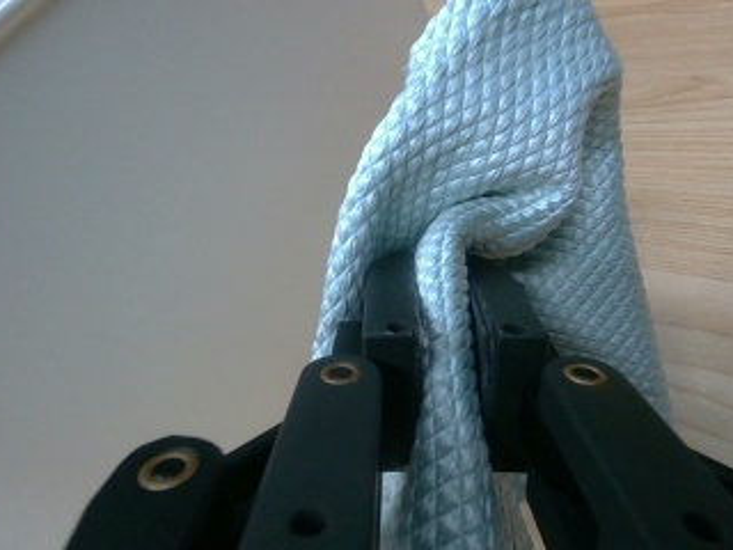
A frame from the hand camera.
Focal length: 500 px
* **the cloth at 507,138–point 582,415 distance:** 5.1 centimeters.
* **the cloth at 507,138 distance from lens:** 8.9 centimeters.
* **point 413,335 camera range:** 7.5 centimeters.
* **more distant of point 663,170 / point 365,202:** Point 663,170.
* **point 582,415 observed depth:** 6.1 centimeters.
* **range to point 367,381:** 6.9 centimeters.
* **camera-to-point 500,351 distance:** 7.4 centimeters.
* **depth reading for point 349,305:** 9.4 centimeters.
